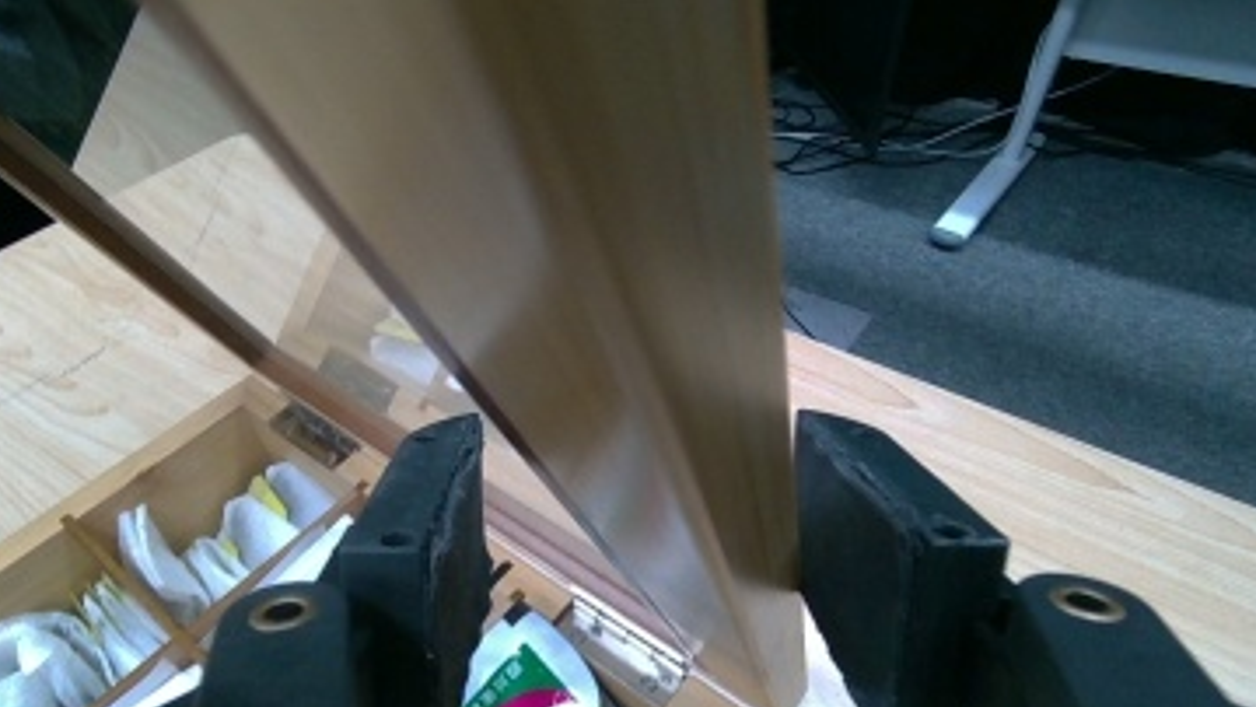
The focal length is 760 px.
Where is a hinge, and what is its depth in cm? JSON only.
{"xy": [621, 649], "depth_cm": 21.1}
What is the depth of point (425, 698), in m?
0.072
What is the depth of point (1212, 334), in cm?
132.2
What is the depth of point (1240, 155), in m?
1.641
